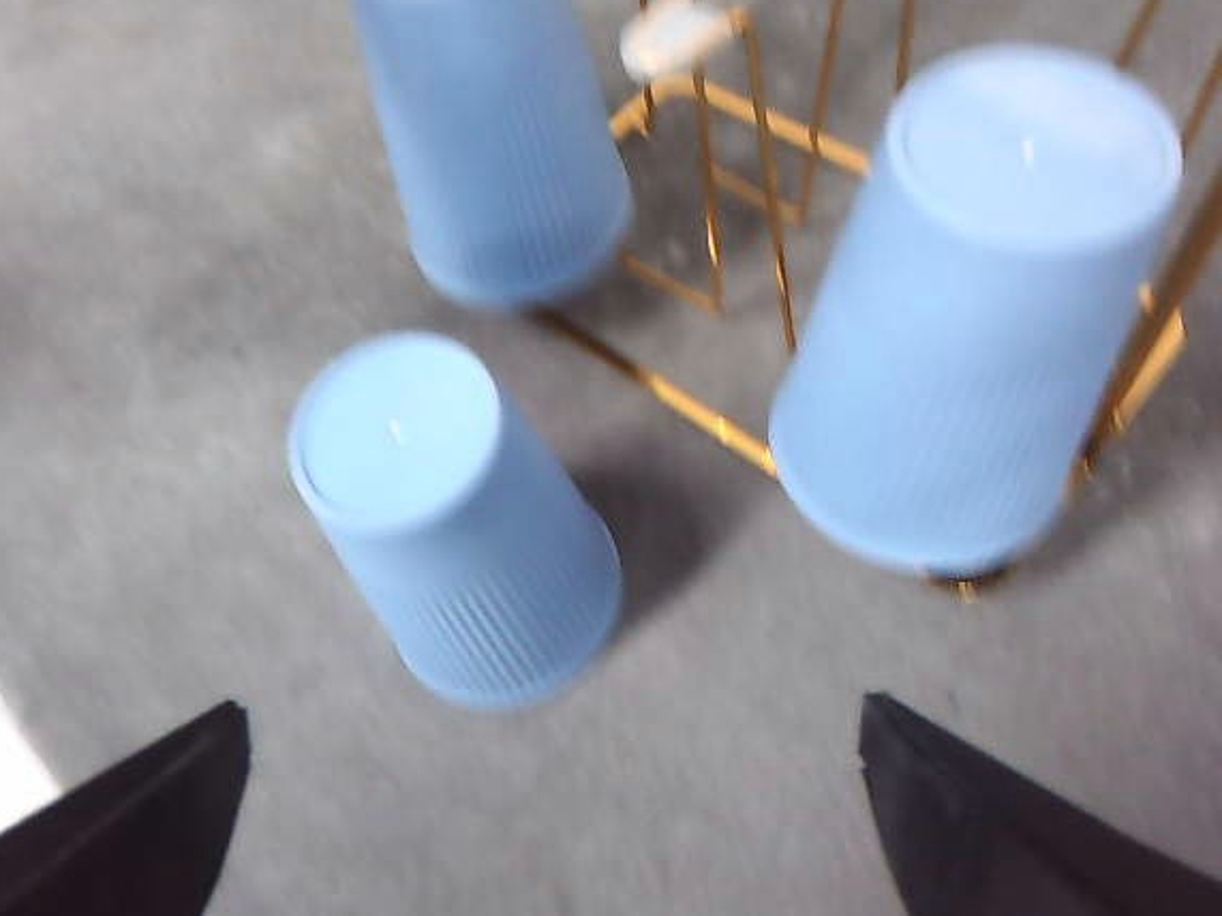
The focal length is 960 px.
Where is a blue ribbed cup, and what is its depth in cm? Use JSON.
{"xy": [454, 516], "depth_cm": 23.3}
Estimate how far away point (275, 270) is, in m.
0.424
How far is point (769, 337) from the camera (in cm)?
35.5
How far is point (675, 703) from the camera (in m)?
0.301
